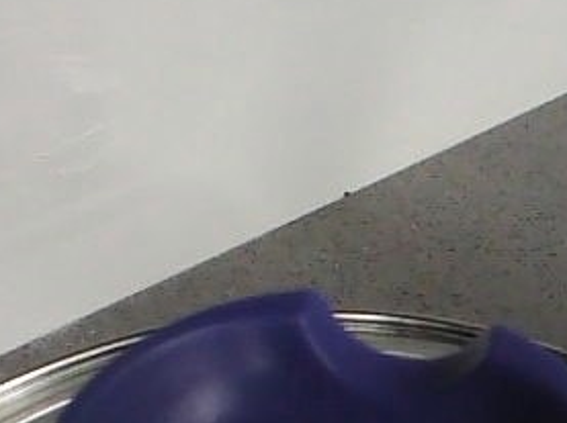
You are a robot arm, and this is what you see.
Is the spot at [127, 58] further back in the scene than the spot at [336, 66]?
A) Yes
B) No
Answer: B)
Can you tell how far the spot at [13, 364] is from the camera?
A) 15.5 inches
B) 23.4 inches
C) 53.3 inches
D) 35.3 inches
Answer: A)
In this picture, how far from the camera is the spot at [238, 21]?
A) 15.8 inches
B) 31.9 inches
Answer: A)
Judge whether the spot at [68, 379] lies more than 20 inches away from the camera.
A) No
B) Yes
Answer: A)
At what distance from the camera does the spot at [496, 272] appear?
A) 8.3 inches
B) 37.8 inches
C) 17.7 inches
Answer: C)
